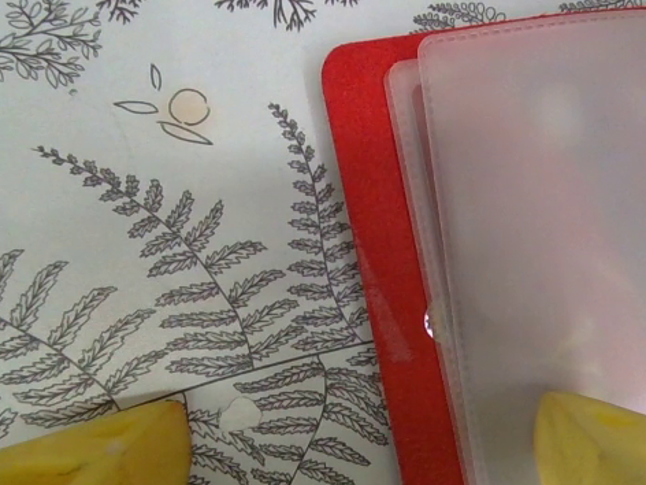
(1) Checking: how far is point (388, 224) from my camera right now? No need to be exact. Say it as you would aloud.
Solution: One hundred millimetres
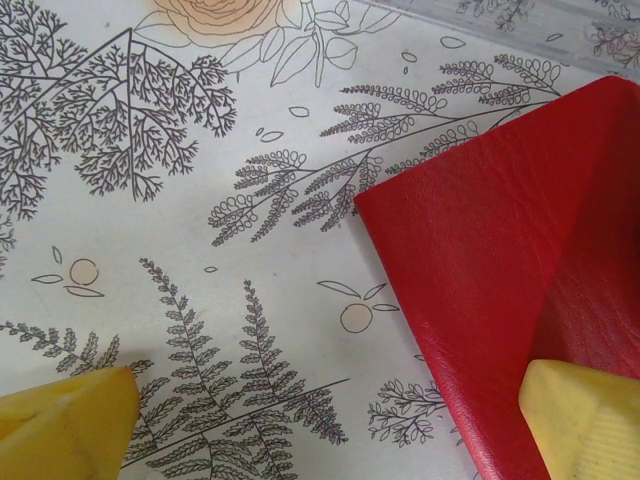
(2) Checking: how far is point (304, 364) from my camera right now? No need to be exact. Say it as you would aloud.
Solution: One hundred three millimetres
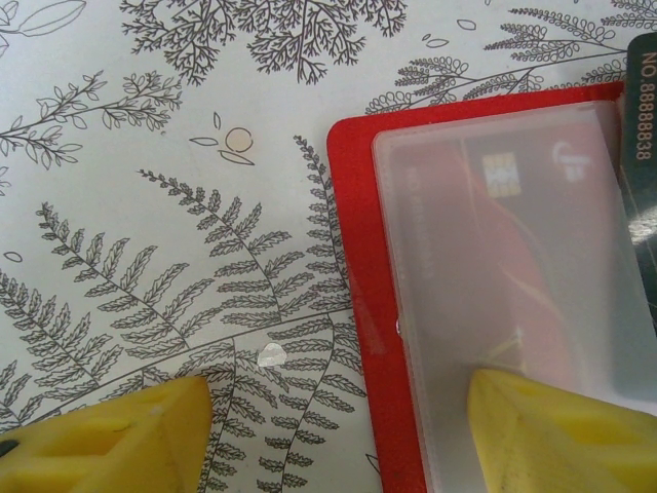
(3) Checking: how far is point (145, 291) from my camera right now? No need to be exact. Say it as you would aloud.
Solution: One hundred four millimetres
